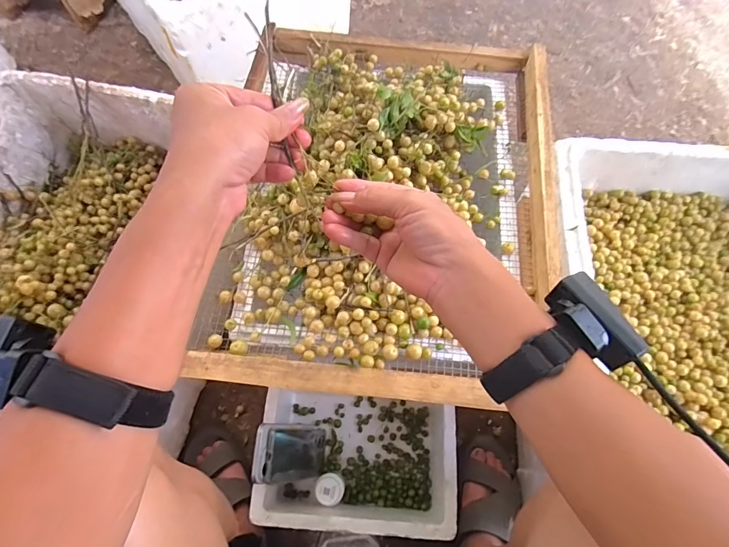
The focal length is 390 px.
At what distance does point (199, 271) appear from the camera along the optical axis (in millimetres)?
251

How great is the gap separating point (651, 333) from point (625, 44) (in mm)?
999

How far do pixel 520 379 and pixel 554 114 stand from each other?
1.033m

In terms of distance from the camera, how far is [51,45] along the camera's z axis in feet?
3.496

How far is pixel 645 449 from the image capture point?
225 millimetres

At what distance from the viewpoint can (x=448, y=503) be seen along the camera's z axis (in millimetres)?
570

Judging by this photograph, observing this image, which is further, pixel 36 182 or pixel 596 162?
pixel 36 182

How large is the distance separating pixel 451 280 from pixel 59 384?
24.3 centimetres

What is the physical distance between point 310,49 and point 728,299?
780 mm

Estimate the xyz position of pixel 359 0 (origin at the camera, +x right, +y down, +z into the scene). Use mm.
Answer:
(-14, -809, 1160)

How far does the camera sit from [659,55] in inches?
44.36

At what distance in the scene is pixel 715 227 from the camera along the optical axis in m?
0.685

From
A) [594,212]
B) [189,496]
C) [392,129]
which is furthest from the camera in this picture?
[594,212]

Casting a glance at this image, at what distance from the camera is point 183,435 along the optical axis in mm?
700

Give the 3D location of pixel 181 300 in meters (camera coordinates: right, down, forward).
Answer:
(-0.112, 0.016, 0.240)

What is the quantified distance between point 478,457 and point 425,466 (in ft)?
0.321

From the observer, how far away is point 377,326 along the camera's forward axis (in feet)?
1.584

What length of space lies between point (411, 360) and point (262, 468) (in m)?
0.278

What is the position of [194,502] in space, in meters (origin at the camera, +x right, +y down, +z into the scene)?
(-0.132, 0.178, 0.305)

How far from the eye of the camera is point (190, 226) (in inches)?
9.37

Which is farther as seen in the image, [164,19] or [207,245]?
[164,19]

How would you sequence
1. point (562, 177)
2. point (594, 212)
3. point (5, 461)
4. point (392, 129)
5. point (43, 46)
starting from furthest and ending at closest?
point (43, 46)
point (594, 212)
point (562, 177)
point (392, 129)
point (5, 461)

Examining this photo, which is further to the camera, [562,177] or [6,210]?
[6,210]
